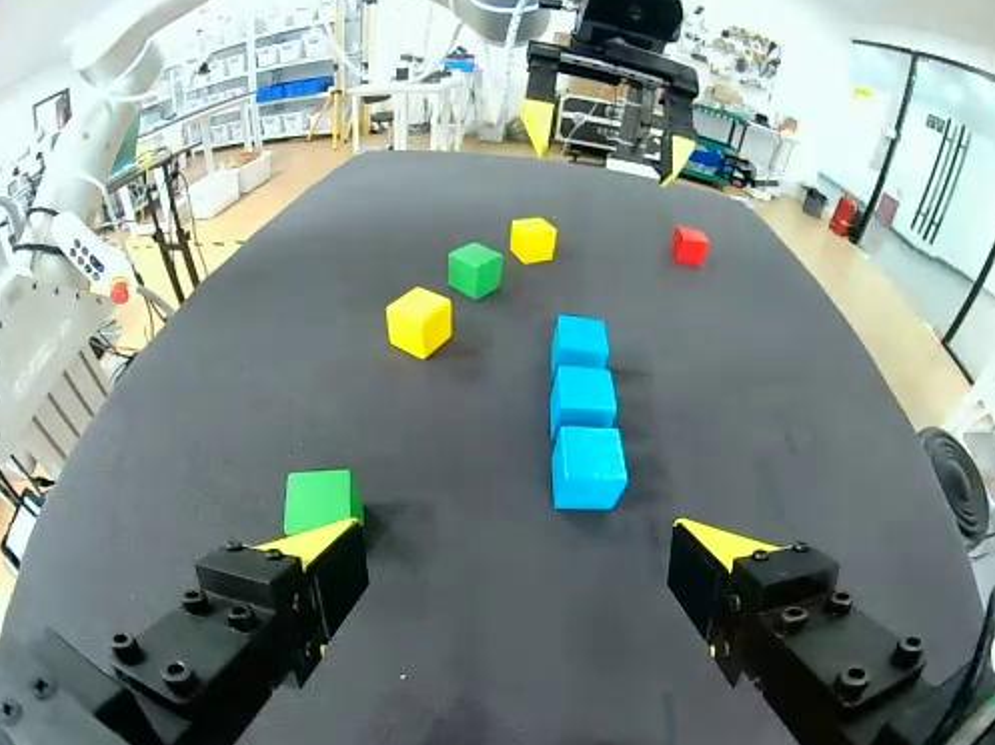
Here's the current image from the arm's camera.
- the yellow cube at pixel x=421, y=317 physical width (metres): 0.041
- width across the green cube at pixel x=473, y=263 (metres): 0.043
- shallower of the green cube at pixel x=473, y=263 and the yellow cube at pixel x=421, y=317: yellow cube
- measured depth of the free blue cube at pixel x=589, y=467 (metres): 0.186
- the yellow cube at pixel x=421, y=317 ↔ the free blue cube at pixel x=589, y=467 distance (metres): 0.135
